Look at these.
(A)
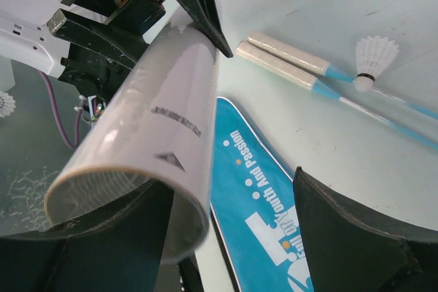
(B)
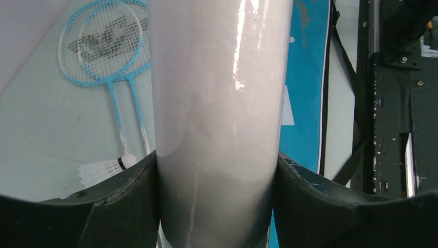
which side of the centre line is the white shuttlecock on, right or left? left
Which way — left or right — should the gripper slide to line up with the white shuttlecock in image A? right
